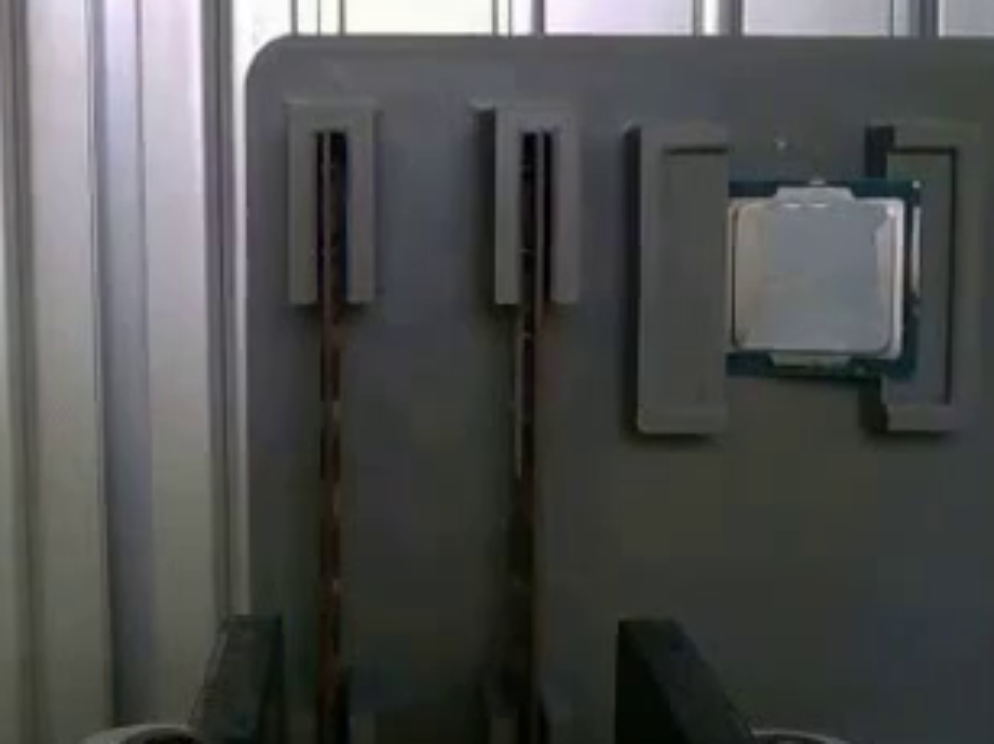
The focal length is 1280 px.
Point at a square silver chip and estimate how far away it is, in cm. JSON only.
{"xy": [817, 253], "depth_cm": 23.7}
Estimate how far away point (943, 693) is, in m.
0.251
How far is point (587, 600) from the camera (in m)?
0.248
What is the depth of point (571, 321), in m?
0.244
